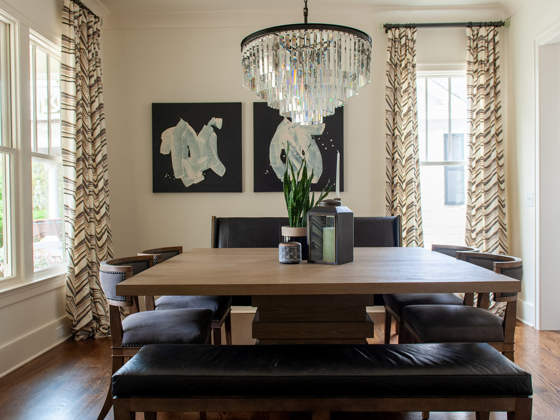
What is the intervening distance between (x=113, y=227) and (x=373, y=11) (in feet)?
10.9

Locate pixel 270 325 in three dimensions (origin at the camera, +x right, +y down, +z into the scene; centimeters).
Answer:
(-5, 51, 173)

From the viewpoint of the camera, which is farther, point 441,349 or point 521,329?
point 521,329

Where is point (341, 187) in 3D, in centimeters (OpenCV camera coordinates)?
(60, -22, 384)

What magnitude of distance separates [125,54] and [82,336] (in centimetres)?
269

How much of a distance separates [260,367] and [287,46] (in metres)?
1.52

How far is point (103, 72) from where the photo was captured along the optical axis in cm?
384

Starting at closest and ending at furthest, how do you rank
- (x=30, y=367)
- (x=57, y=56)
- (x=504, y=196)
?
(x=30, y=367) → (x=57, y=56) → (x=504, y=196)

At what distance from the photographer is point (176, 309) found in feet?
7.22

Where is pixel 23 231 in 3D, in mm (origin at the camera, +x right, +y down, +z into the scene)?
(-1822, 150, 2718)

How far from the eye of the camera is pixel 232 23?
3821 mm

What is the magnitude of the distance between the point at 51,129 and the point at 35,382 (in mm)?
1936

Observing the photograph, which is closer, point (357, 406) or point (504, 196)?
point (357, 406)

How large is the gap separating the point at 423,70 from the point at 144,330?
11.6 ft

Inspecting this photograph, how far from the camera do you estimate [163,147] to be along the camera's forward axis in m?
3.84

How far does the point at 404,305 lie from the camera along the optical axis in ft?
7.25

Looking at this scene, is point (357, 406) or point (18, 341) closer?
point (357, 406)

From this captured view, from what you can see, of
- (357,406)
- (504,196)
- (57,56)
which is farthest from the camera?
(504,196)

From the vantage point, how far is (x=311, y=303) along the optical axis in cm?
173

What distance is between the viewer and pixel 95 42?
11.3 ft

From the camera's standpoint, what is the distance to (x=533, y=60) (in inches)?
136

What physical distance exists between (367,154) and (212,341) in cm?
230

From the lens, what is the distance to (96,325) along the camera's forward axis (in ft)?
10.6
